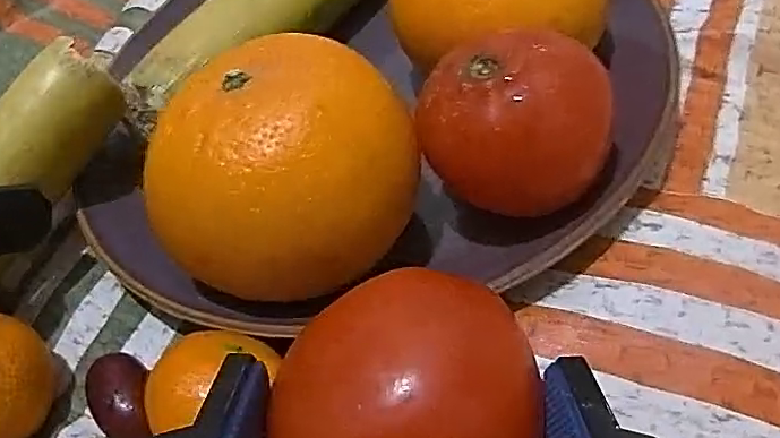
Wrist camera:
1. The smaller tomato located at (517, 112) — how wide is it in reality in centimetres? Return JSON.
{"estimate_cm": 4.6}
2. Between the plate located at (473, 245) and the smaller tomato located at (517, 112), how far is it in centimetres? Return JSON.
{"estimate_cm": 3.7}
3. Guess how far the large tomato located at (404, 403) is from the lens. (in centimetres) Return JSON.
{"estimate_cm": 10.4}
